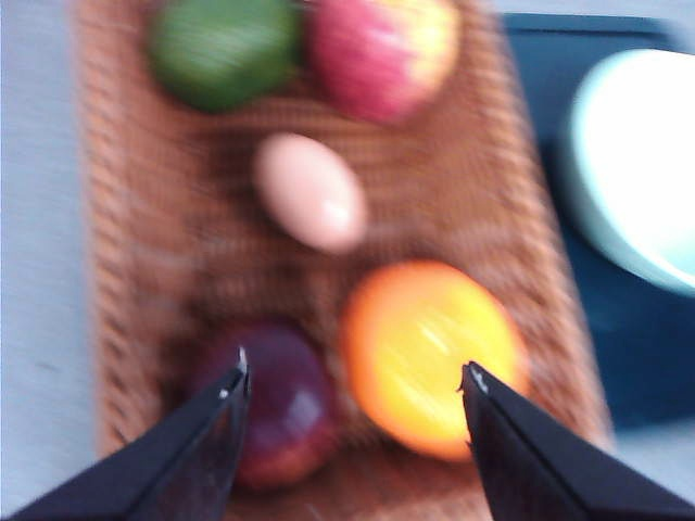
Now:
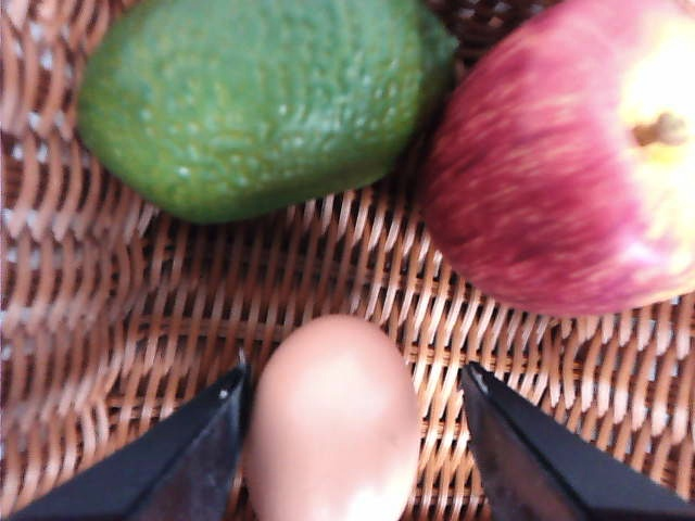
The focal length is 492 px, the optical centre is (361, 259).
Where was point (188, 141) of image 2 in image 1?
[198, 44]
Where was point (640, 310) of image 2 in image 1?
[440, 108]
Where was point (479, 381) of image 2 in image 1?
on the gripper
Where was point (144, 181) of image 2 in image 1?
[182, 72]
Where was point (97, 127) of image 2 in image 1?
[157, 54]
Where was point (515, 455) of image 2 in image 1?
on the gripper
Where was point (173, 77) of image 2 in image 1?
[187, 19]
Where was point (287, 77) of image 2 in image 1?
[232, 10]
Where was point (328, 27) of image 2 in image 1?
out of view
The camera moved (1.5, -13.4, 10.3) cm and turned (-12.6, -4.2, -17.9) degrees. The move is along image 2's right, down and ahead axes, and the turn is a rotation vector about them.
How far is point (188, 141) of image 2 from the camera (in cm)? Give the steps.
Same point in image 1: (198, 44)
Lens distortion: small
Without the rotation = (198, 44) rotated by (12.6, 4.2, 17.9) degrees = (317, -136)
Shift in y = -136 − 141 = -277 px
Pixels from centre = -136 − 259 = -395 px
Depth = (focal length × move down − pixels from centre × move ahead) ÷ shift = (492 × (-13.4) − (-395) × 10.3) ÷ (-277) = (-6592.8 − (-4068.5)) ÷ (-277) = -2524.3 ÷ (-277) = 9.1 cm
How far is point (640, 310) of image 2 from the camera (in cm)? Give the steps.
Same point in image 1: (440, 108)
Lens distortion: small
Without the rotation = (440, 108) rotated by (12.6, 4.2, 17.9) degrees = (552, 19)
Shift in y = 19 − 310 = -291 px
Pixels from centre = 19 − 259 = -240 px
Depth = (focal length × move down − pixels from centre × move ahead) ÷ shift = (492 × (-13.4) − (-240) × 10.3) ÷ (-291) = (-6592.8 − (-2472)) ÷ (-291) = -4120.8 ÷ (-291) = 14.2 cm
